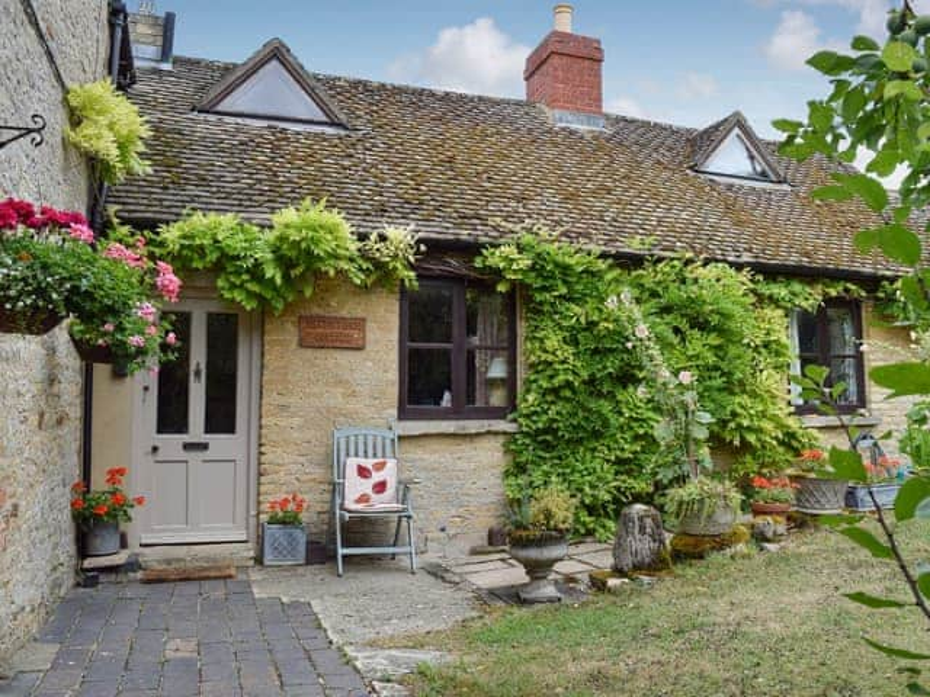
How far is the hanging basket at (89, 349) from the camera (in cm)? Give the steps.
Edges: (74, 347), (113, 358)
Physical size ≈ 25.6 cm
Apparent size = sqrt((113 - 74)^2 + (358 - 347)^2) = 41 px
Focal length ≈ 790 px
Depth = focal length * physical size / apparent size = 790 * 25.6 / 41 = 493.3 cm
